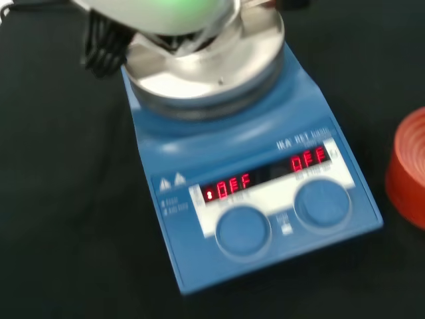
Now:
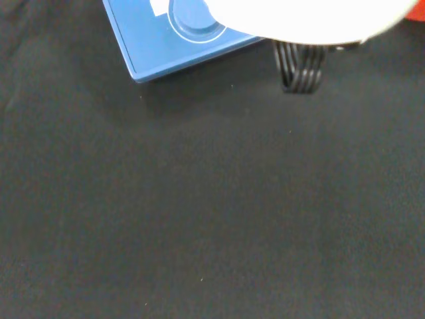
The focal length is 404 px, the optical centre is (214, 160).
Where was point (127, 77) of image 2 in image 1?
[176, 283]
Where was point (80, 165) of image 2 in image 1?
out of view
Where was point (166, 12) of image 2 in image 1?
[214, 234]
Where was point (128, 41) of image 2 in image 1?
[180, 258]
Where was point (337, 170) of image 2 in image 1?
out of view
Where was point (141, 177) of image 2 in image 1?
out of view
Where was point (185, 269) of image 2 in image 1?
out of view
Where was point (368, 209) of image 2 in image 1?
out of view
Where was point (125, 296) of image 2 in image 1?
out of view
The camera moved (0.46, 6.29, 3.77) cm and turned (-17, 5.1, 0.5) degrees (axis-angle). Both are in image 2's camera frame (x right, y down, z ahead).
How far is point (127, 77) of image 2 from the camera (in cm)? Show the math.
Match in image 1: (176, 283)
Lens distortion: small
Corrected for the turn = (176, 283) rotated by (17, -5.1, -0.5) degrees = (142, 161)
Shift in y = 161 - 77 = 84 px
Pixels from centre = 161 - 160 = 1 px
Depth = (focal length · move down - pixels from centre · move ahead) / shift = (404 · 6.29 - 1 · 3.77) / 84 = (2541.16 - 3.77) / 84 = 2537.39 / 84 = 30.2 cm
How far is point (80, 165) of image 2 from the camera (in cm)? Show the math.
Match in image 1: out of view, so can't triangulate
Depth ≈ 29.0 cm
